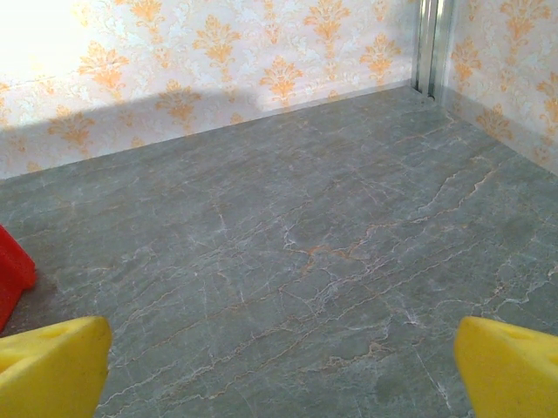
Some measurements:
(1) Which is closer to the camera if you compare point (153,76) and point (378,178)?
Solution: point (378,178)
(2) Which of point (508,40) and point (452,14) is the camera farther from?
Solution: point (452,14)
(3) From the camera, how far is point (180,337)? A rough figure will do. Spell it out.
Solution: two hundred nine millimetres
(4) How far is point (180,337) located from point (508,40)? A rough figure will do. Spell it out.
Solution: four hundred fourteen millimetres
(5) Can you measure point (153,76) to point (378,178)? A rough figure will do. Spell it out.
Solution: three hundred thirteen millimetres
